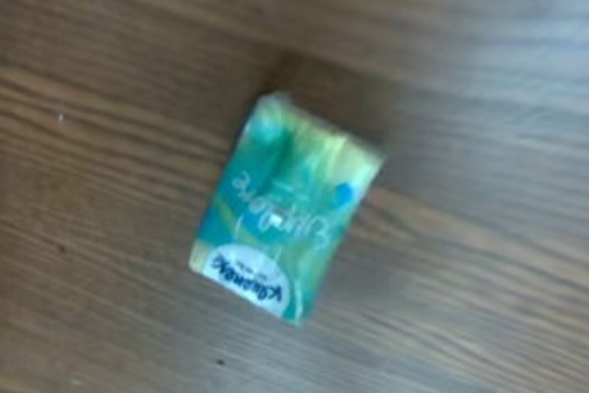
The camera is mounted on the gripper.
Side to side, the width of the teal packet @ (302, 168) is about 4.8 centimeters.
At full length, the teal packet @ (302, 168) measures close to 7.3 centimeters.
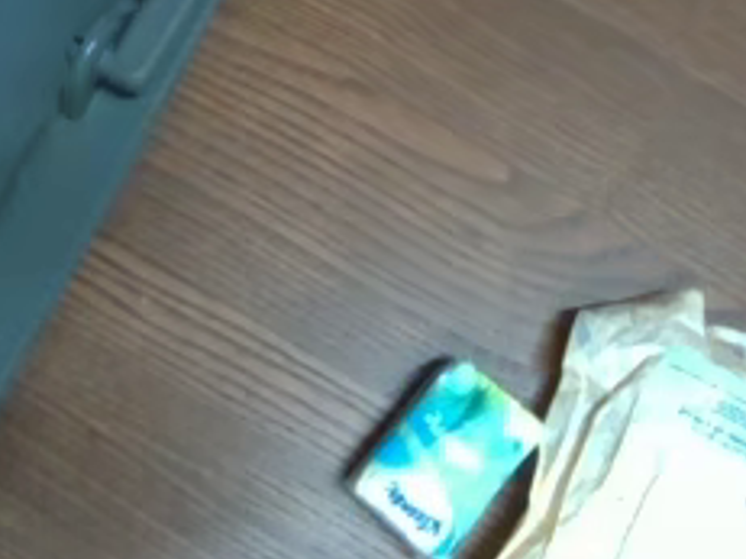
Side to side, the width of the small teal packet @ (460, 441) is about 5.0 centimeters.
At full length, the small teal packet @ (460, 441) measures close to 7.3 centimeters.
